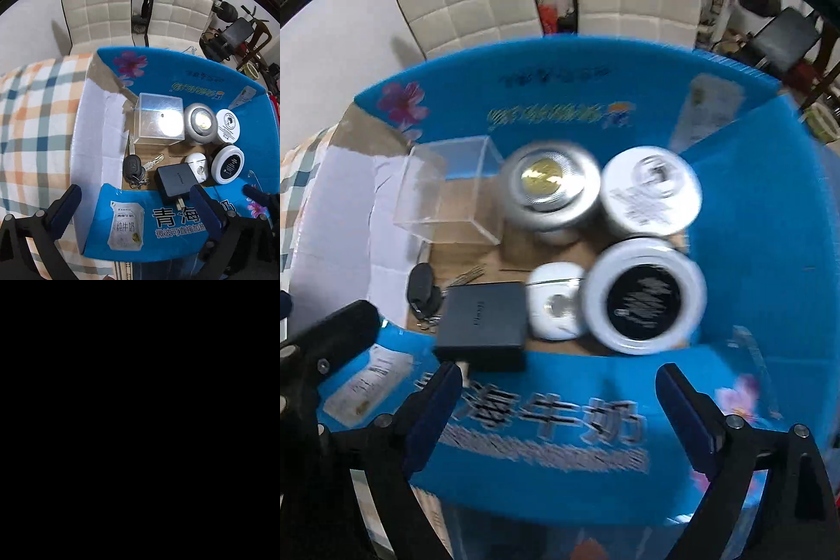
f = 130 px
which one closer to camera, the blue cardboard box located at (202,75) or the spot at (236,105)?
The blue cardboard box located at (202,75)
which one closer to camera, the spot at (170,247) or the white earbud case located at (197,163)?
The spot at (170,247)
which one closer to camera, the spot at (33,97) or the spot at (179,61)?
The spot at (179,61)
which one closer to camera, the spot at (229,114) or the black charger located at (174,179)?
The black charger located at (174,179)
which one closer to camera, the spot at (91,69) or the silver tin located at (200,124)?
The spot at (91,69)
